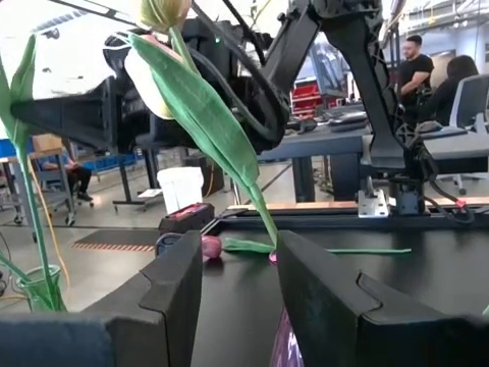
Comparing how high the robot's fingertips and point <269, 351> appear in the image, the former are higher.
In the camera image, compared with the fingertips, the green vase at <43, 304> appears lower.
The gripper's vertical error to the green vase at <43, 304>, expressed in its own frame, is 0.13 metres down.
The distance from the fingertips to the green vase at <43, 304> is 0.24 metres.
